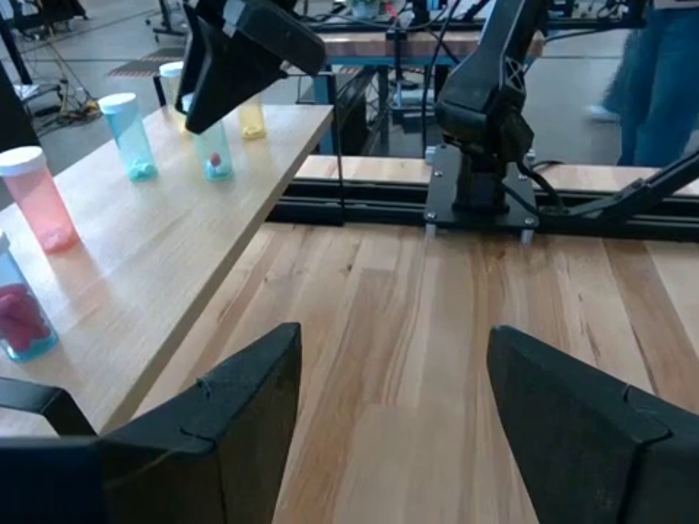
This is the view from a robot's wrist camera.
what is distance of pixel x=121, y=413 to the camera 8.0 inches
Taking pixel x=266, y=237 as the reference, how far behind it is pixel x=75, y=132 in depth? 110.6 inches
Taking depth into account, what's the distance between pixel x=98, y=248 and pixel x=327, y=224? 12.3 inches
Check whether the distance from the camera to pixel x=98, y=248 is below 17 inches. yep
Please report the distance between the lens and pixel x=482, y=85. 18.0 inches
How far back from the lens is pixel x=327, y=224? 22.9 inches
How far is pixel x=324, y=27 from me, looking through this camera? 61.0 inches
Please compute the straight-line distance between pixel x=75, y=132 and pixel x=482, y=85. 144.0 inches
